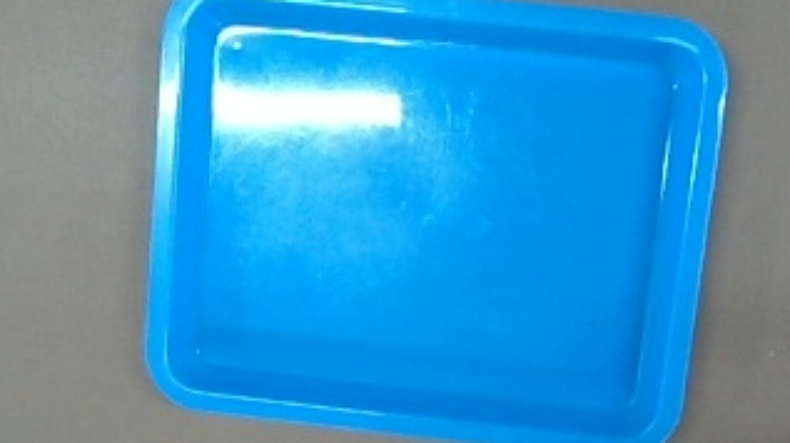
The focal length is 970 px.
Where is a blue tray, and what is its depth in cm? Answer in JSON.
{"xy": [434, 202], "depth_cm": 60.5}
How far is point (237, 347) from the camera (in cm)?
62.5
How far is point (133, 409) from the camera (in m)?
0.635
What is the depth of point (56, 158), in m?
0.612
